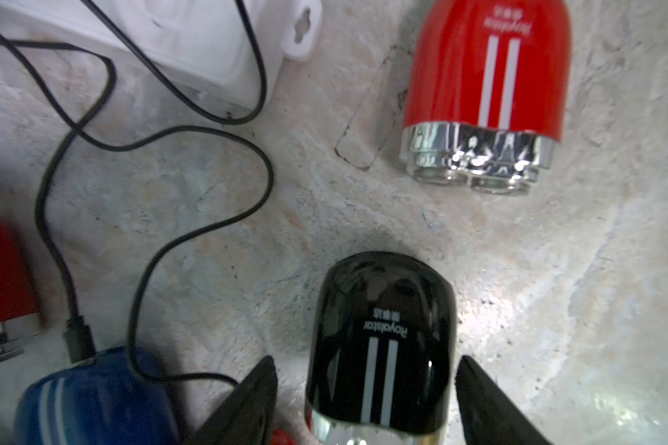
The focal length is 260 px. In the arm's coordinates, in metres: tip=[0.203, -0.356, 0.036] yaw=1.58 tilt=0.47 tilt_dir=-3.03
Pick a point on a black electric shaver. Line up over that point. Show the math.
Black electric shaver: at (381, 334)
Spot straight below the gripper: (366, 363)
Offset right in the image ≈ 0.005 m
Offset up in the image ≈ 0.015 m
Image right, in the arm's axes = (cos(yaw), sin(yaw)) = (cos(1.58), sin(1.58)) = (-0.009, 1.000)
Image up, in the arm's axes = (-sin(yaw), cos(yaw)) = (-1.000, -0.009)
Move = offset right · image right + offset up · image up = 0.005 · (-0.009, 1.000) + 0.015 · (-1.000, -0.009) = (-0.015, 0.005) m
Target = tip + move = (0.203, -0.356) + (-0.015, 0.005) = (0.188, -0.351) m
Distance to move = √((-0.015)² + 0.005²) = 0.016 m
Lined up before moving (within 0.02 m)? 0.016 < 0.02, so yes
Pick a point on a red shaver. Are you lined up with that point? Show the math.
Red shaver: at (485, 73)
Spot straight below the gripper: (366, 363)
Offset right in the image ≈ 0.041 m
Offset up in the image ≈ 0.095 m
Image right, in the arm's axes = (cos(yaw), sin(yaw)) = (cos(1.58), sin(1.58)) = (-0.009, 1.000)
Image up, in the arm's axes = (-sin(yaw), cos(yaw)) = (-1.000, -0.009)
Move = offset right · image right + offset up · image up = 0.041 · (-0.009, 1.000) + 0.095 · (-1.000, -0.009) = (-0.095, 0.040) m
Target = tip + move = (0.203, -0.356) + (-0.095, 0.040) = (0.108, -0.316) m
Distance to move = √((-0.095)² + 0.040²) = 0.103 m
Lined up (within 0.02 m)? 0.103 ≥ 0.02, so no
